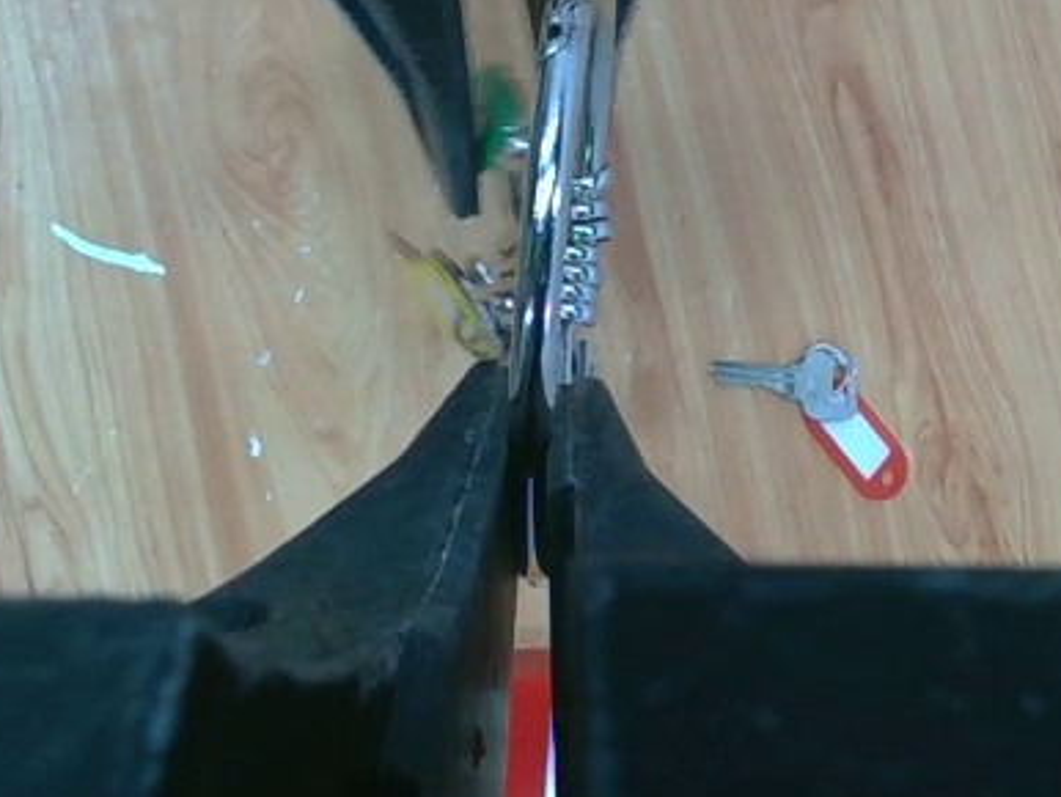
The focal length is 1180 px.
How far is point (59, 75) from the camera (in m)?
0.342
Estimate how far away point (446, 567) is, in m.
0.086
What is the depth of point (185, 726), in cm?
3.5
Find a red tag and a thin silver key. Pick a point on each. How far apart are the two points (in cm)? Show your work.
Red tag: pixel (867, 452), depth: about 40.7 cm
Thin silver key: pixel (812, 380), depth: about 40.1 cm
Gap in the image plane: about 3.2 cm
Depth gap = 40.7 - 40.1 = 0.6 cm
Total distance = sqrt(gap in the image plane^2 + depth gap^2) = sqrt(3.2^2 + 0.6^2) = 3.3 cm
